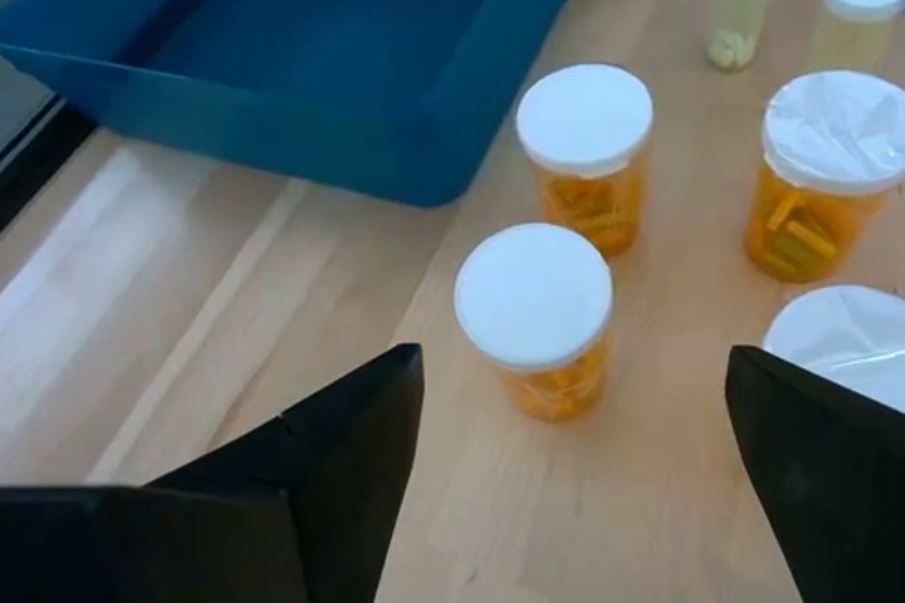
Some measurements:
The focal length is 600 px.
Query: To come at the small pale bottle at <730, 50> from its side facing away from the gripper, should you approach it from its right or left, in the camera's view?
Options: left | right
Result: right
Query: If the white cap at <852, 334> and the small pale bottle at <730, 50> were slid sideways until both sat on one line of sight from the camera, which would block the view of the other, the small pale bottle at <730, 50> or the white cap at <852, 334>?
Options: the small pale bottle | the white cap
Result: the white cap
